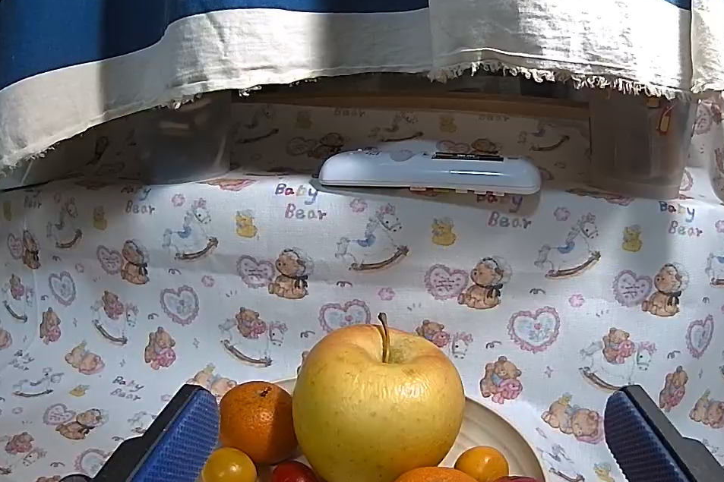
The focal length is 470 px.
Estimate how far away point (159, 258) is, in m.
0.313
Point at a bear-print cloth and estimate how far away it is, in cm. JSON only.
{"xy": [106, 294], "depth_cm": 32.9}
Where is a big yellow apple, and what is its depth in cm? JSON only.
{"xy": [376, 393], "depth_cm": 20.2}
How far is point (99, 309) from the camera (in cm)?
33.3
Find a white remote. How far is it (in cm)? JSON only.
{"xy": [402, 164], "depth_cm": 28.7}
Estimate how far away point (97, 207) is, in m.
0.305
